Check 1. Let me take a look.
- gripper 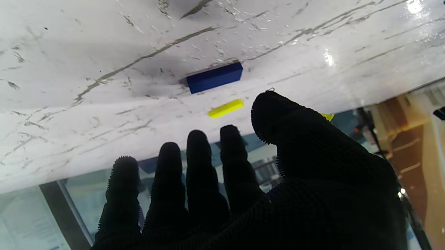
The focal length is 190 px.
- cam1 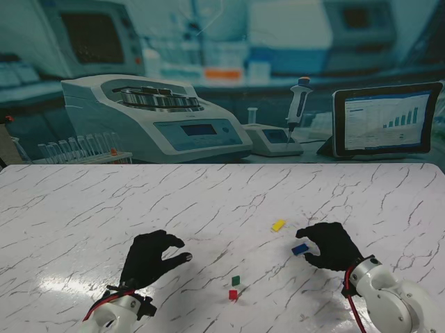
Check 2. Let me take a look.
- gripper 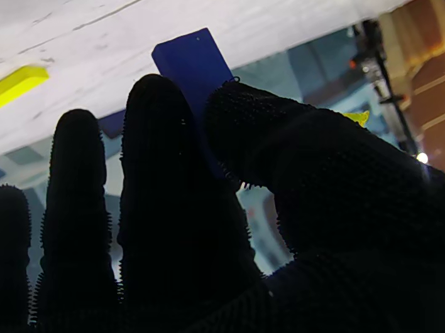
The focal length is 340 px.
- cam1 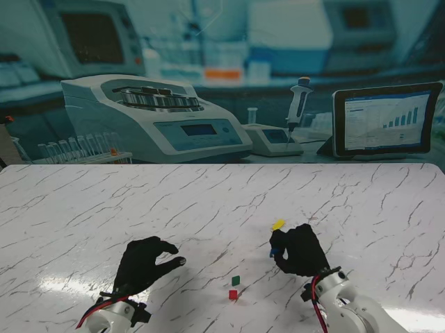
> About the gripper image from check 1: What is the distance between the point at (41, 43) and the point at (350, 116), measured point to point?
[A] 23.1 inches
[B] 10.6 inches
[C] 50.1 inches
C
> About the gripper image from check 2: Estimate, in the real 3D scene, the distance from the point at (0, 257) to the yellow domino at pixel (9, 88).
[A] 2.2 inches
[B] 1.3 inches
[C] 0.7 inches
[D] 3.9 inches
D
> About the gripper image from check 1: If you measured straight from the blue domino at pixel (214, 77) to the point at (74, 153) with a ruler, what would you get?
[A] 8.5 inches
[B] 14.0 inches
A
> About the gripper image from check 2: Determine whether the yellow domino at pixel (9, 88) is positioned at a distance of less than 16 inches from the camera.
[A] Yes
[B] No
A
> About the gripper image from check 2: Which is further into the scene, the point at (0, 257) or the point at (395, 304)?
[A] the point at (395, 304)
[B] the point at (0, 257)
B
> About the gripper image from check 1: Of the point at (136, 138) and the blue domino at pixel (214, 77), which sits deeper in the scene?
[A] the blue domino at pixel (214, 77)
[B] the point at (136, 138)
B
